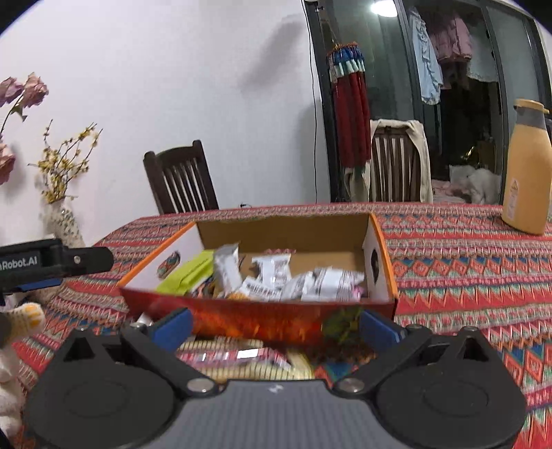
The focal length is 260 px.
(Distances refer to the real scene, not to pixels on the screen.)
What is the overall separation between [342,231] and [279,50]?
1.810m

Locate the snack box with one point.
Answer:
(377, 255)

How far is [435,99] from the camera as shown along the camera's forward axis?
179.7cm

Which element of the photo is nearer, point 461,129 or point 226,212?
point 226,212

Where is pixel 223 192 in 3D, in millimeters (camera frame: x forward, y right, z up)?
(1515, -326, 345)

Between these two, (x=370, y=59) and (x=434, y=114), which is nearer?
(x=370, y=59)

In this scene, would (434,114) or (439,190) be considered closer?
(434,114)

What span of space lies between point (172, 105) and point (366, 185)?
117.1 centimetres

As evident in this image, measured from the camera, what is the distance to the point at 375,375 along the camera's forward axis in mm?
59

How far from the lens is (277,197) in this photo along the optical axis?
6.595ft

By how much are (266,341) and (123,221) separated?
0.781 metres

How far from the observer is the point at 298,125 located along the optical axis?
5.730ft

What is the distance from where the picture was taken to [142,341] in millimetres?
74

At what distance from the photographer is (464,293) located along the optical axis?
0.925ft

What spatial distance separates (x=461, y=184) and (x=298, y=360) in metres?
3.754

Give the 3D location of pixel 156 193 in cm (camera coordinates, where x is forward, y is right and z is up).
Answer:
(93.3, -48.3, 22.3)

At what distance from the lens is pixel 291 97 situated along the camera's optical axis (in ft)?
5.442

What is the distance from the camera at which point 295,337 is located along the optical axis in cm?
24.7
